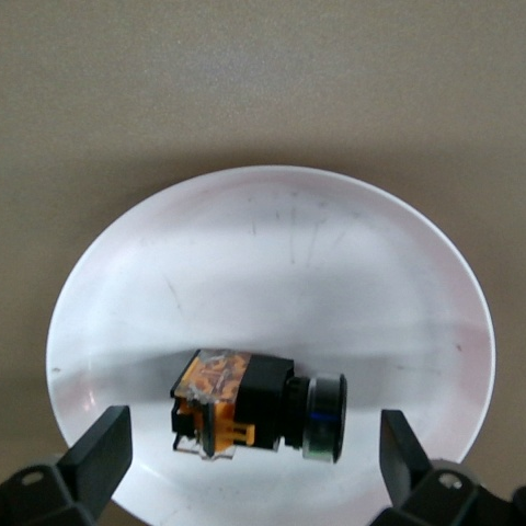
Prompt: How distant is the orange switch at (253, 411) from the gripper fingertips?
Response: 0.007m

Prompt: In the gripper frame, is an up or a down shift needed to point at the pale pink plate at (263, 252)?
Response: up

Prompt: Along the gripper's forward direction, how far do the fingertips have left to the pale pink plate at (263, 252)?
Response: 0.019m

